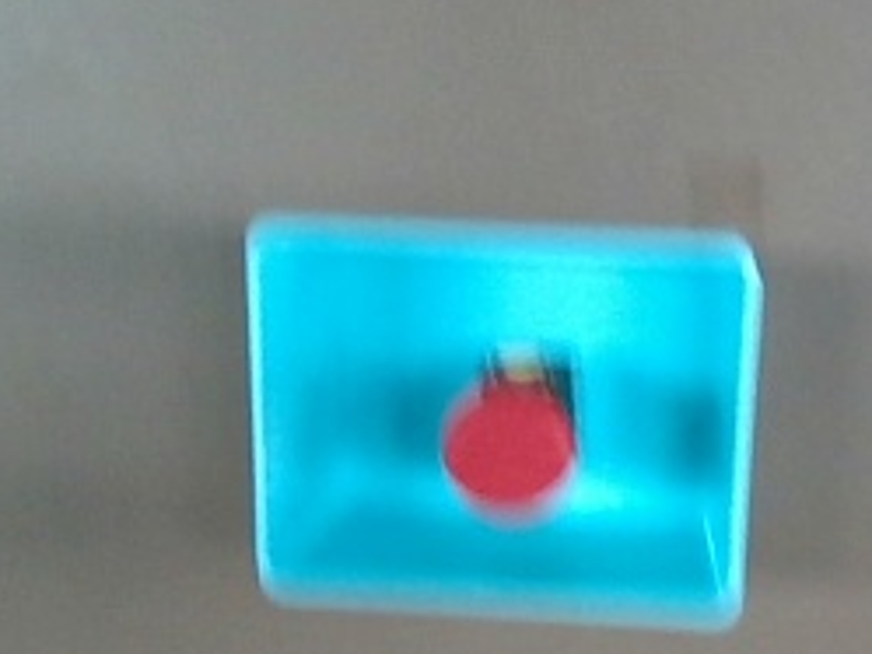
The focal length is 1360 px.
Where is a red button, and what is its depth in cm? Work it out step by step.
Location: (513, 438)
Endpoints: (443, 447), (576, 447)
Size in pixels = 576 - 443 = 133 px
Real size ≈ 3.8 cm
Depth = focal length * real size / size in pixels = 1360 * 3.8 / 133 = 38.9 cm
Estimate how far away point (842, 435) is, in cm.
45.9
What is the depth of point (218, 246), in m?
0.453
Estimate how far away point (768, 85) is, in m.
0.431
